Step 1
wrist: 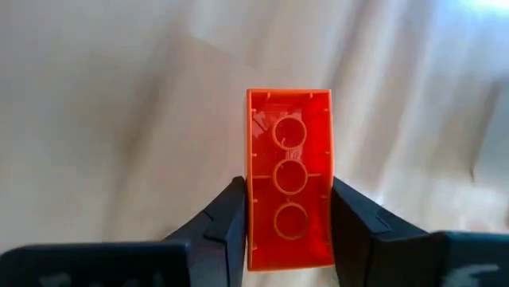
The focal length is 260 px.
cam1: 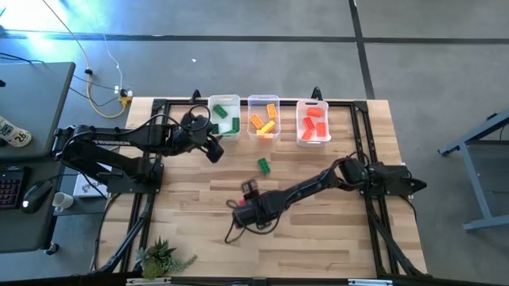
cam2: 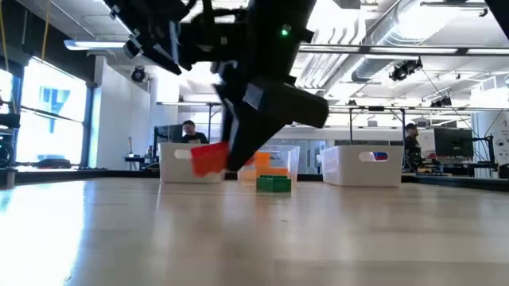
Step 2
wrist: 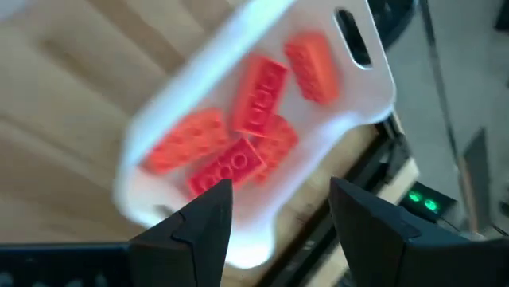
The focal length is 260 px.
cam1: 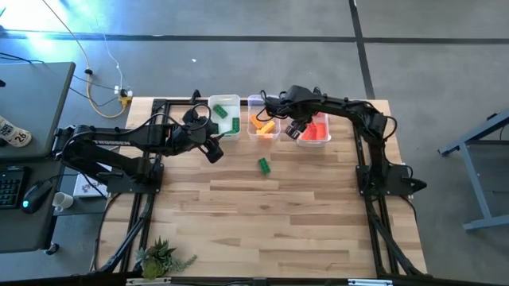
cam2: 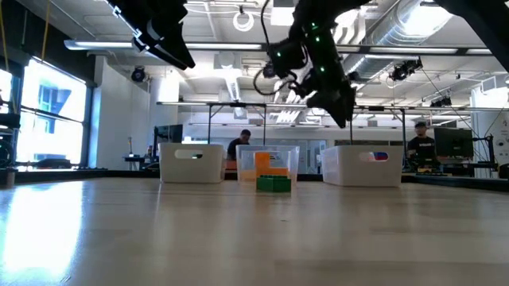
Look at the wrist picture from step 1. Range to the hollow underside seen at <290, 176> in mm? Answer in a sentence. I'd estimate 91 mm.
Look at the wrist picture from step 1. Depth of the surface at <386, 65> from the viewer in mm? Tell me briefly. About 178 mm.
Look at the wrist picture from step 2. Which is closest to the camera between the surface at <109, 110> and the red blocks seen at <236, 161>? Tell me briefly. Closer: the surface at <109, 110>
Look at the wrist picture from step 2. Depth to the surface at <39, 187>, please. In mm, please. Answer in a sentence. The depth is 182 mm.
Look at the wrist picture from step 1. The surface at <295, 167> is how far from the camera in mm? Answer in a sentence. The camera is 91 mm from the surface at <295, 167>.
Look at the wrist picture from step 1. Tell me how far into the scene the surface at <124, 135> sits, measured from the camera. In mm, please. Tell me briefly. Roughly 111 mm.
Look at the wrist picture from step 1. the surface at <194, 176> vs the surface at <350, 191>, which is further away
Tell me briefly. The surface at <194, 176>, I'd say.
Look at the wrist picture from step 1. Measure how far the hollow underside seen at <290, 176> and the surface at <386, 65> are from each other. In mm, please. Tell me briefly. Just about 134 mm.
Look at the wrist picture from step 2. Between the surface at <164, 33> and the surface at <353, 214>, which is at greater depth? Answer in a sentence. That's the surface at <164, 33>.
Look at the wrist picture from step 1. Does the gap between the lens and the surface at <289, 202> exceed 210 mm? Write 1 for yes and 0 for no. 0
